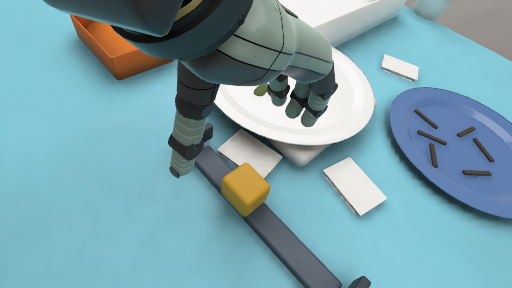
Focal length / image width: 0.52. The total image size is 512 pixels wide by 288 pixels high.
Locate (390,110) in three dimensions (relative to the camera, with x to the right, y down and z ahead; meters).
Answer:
(0.260, -0.065, 0.532)

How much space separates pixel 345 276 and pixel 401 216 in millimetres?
136

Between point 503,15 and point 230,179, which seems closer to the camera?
point 230,179

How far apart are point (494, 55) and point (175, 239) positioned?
96.9 centimetres

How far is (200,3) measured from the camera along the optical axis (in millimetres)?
93

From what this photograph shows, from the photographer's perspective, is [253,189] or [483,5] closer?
[253,189]

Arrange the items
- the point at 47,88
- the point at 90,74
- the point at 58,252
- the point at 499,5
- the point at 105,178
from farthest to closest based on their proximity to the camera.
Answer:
the point at 499,5
the point at 90,74
the point at 47,88
the point at 105,178
the point at 58,252

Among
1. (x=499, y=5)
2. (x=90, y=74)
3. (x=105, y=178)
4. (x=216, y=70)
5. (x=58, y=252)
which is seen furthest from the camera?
(x=499, y=5)

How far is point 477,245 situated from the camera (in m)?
0.398

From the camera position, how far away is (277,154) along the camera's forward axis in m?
0.433

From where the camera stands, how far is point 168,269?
0.316 metres

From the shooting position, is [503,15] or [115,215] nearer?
[115,215]

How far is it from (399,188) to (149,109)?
426mm

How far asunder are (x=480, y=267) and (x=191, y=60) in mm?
471

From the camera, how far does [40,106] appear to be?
0.427 metres

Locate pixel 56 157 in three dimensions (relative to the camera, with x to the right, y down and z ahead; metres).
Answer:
(-0.275, 0.019, 0.379)

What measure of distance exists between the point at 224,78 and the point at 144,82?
41.8cm

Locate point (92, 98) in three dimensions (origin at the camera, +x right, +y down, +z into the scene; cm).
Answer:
(-26.9, -7.5, 45.4)

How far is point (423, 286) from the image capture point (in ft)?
1.148

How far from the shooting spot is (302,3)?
0.783 metres

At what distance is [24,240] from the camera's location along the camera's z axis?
31.1 cm

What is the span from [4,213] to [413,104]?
2.233 feet

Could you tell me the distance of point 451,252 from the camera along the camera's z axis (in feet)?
1.263
